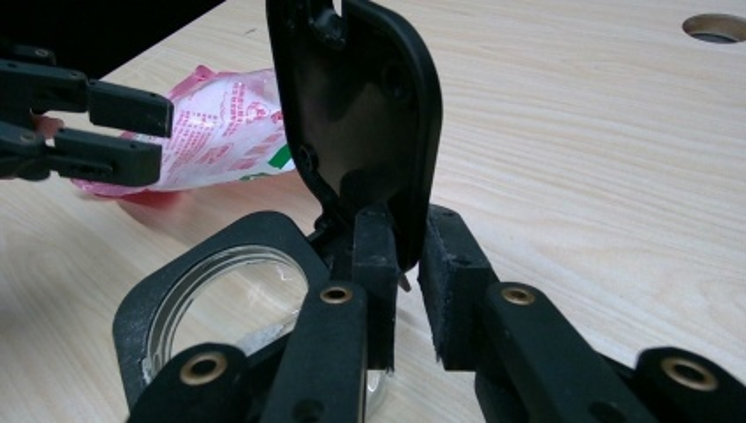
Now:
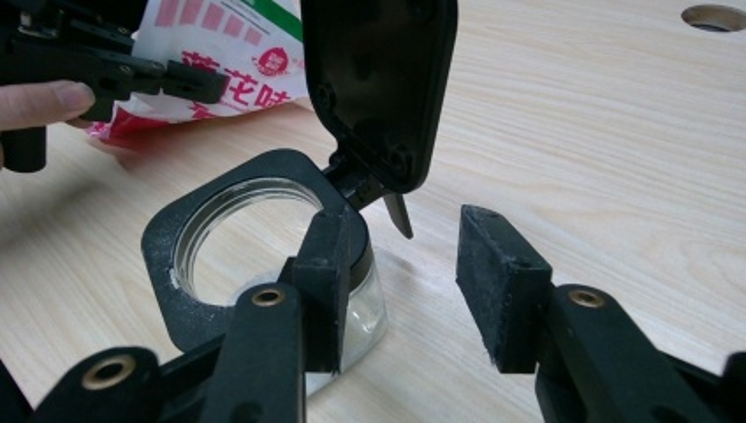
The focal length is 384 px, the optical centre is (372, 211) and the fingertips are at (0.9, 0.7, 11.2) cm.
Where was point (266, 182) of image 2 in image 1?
[248, 250]
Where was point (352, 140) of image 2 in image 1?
[338, 201]
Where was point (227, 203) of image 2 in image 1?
[208, 272]
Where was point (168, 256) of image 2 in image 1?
[140, 344]
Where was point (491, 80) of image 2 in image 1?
[488, 104]
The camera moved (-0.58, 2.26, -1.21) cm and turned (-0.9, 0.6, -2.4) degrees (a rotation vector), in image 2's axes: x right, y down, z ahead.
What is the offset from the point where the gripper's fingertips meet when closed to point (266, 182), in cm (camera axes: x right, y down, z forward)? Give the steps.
Same point in image 1: (248, 250)
Lens distortion: small
Corrected for the turn = (248, 250) rotated by (0.9, -0.6, 2.4) degrees = (242, 239)
Shift in y = 239 - 182 = 57 px
Pixels from centre = 239 - 211 = 28 px
Depth = (focal length × move down - pixels from centre × move ahead) / shift = (384 × 2.26 - 28 × (-1.21)) / 57 = (867.84 - (-33.88)) / 57 = 901.72 / 57 = 15.8 cm
Right of the camera = (x - centre x) × depth / focal length = (266 - 372) × 15.8 / 384 = -4.4 cm
Down from the camera = (y - centre y) × depth / focal length = (182 - 211) × 15.8 / 384 = -1.2 cm
From the fingertips = (right, down, depth) - fingertips = (-4.4, -1.2, 15.8) - (0.9, 0.7, 11.2) = (-5.3, -1.9, 4.6) cm
Between the fingers? no
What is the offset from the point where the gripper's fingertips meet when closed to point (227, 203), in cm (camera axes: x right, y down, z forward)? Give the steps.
Same point in image 1: (208, 272)
Lens distortion: small
Corrected for the turn = (208, 272) rotated by (0.9, -0.6, 2.4) degrees = (201, 259)
Shift in y = 259 - 203 = 56 px
Pixels from centre = 259 - 211 = 48 px
Depth = (focal length × move down - pixels from centre × move ahead) / shift = (384 × 2.26 - 48 × (-1.21)) / 56 = (867.84 - (-58.08)) / 56 = 925.92 / 56 = 16.5 cm
Right of the camera = (x - centre x) × depth / focal length = (227 - 372) × 16.5 / 384 = -6.2 cm
Down from the camera = (y - centre y) × depth / focal length = (203 - 211) × 16.5 / 384 = -0.3 cm
From the fingertips = (right, down, depth) - fingertips = (-6.2, -0.3, 16.5) - (0.9, 0.7, 11.2) = (-7.1, -1.0, 5.3) cm
Between the fingers? no
